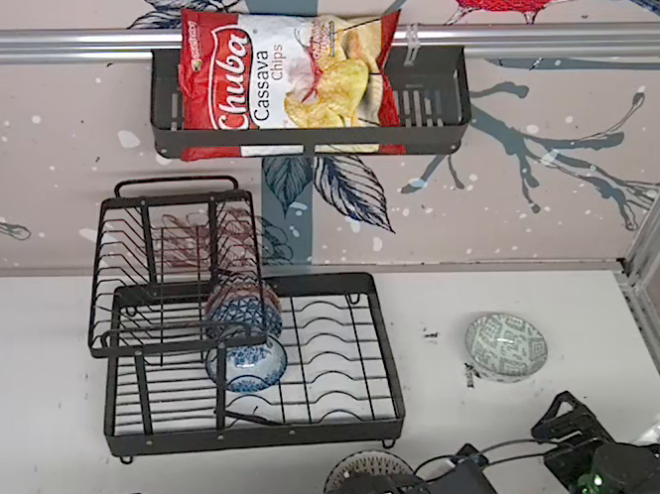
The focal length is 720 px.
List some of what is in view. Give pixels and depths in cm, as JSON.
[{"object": "blue triangle patterned bowl", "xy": [243, 308], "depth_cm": 112.5}, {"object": "red cassava chips bag", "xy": [251, 84], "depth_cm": 91.3}]
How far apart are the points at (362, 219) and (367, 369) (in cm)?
29.8
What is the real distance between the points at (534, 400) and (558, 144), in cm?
39.9
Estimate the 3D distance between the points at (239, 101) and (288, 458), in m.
0.474
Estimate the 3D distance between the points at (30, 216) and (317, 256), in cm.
49.7
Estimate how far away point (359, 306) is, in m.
1.180
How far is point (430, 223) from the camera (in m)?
1.238
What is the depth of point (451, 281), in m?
1.261
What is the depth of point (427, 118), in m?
0.965
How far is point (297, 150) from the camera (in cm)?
93.4
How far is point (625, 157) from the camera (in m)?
1.125
